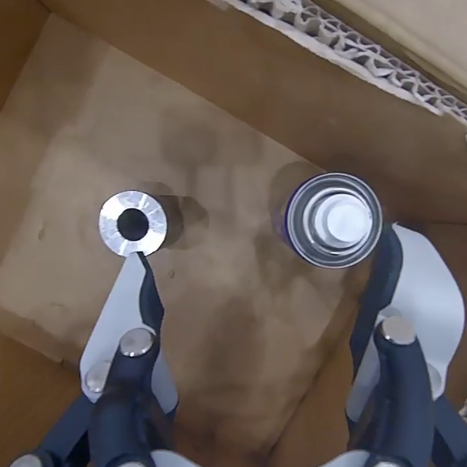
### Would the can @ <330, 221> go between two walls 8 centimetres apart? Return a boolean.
True

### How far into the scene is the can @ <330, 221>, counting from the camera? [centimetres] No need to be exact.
14 centimetres.

